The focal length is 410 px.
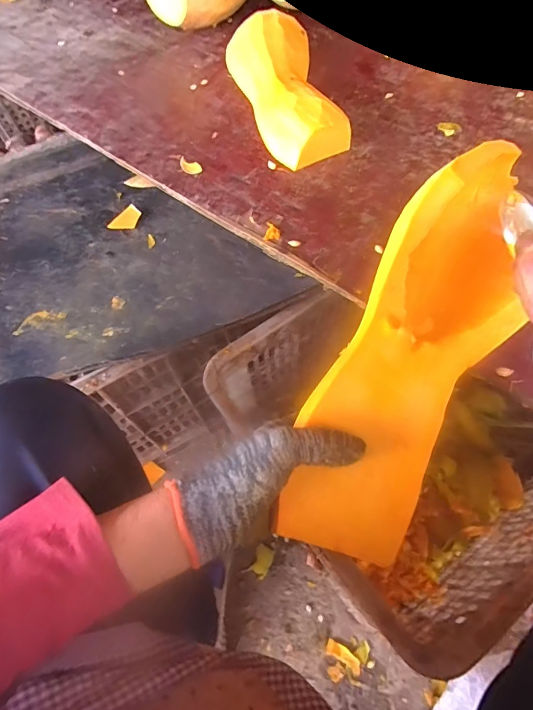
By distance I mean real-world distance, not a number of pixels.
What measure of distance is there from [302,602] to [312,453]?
44.0 cm

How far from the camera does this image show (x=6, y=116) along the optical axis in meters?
1.073

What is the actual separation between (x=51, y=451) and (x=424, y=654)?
32.7 centimetres

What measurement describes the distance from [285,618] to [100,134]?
73.2 cm

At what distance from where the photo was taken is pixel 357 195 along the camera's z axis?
0.471 m

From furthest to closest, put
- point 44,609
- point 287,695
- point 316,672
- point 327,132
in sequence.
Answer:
point 316,672, point 327,132, point 287,695, point 44,609

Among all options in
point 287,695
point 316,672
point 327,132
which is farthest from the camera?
point 316,672

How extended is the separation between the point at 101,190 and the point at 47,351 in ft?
0.868

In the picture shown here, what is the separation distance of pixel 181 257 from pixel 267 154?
16.9 cm

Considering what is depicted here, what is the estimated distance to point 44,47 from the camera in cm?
71.0

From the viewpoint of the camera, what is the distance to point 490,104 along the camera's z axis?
0.541 meters

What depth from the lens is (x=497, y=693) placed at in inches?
10.95

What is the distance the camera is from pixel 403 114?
0.545 meters

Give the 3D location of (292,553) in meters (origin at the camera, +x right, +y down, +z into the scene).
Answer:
(0.040, 0.304, 0.635)

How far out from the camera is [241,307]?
1.511 feet

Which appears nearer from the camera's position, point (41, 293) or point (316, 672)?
point (41, 293)

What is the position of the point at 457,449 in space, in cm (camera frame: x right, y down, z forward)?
(29.2, 14.5, 63.3)

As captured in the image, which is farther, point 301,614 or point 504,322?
point 301,614

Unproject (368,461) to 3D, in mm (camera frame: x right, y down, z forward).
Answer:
(72, 75, 293)

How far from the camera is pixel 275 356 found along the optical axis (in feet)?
1.746

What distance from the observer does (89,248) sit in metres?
0.540

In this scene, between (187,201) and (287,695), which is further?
(187,201)

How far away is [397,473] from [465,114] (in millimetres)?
494
